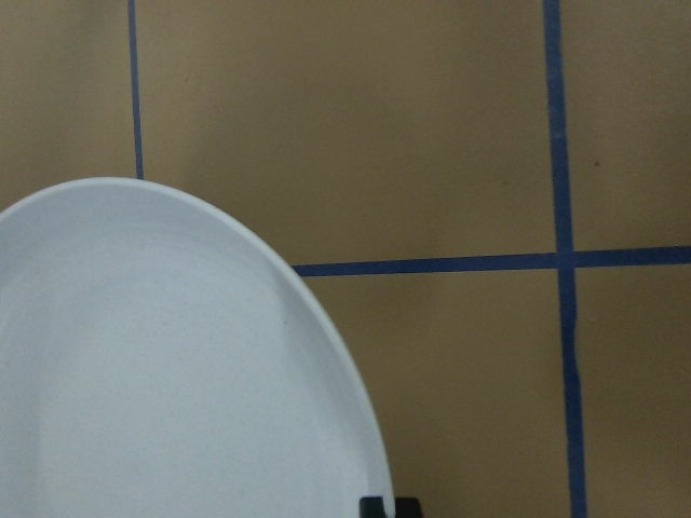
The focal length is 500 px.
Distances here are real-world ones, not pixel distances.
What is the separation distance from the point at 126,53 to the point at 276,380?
46.9cm

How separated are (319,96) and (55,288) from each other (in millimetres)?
262

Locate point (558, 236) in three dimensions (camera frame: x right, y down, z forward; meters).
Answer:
(0.132, -0.013, 0.311)

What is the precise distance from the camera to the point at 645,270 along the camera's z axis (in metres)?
0.289

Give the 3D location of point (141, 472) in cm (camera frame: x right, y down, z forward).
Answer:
(-7.7, 8.1, 18.8)

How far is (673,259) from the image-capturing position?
0.282 metres

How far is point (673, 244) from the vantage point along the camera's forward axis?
28.2 cm

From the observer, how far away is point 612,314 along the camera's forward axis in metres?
0.298

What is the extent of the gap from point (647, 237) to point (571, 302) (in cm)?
5.6

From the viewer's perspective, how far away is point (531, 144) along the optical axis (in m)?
0.317

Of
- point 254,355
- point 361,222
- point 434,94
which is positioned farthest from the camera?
point 361,222

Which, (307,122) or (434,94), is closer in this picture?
(434,94)

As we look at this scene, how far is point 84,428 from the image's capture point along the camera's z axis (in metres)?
0.196

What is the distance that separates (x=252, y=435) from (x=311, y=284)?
23.2 centimetres

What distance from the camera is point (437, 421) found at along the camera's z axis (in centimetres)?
35.3

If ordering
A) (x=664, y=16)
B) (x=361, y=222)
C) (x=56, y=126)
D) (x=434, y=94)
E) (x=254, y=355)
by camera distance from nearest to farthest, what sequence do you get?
(x=254, y=355), (x=664, y=16), (x=434, y=94), (x=361, y=222), (x=56, y=126)

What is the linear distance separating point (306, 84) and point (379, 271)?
0.535ft

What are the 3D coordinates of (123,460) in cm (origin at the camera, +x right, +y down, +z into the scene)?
(-8.5, 7.8, 19.1)

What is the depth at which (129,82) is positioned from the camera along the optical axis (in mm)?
513

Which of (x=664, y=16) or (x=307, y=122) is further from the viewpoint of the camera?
(x=307, y=122)

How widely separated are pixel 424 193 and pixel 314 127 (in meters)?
0.110

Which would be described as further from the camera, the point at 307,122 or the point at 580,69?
the point at 307,122

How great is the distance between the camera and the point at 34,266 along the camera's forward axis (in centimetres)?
19.6
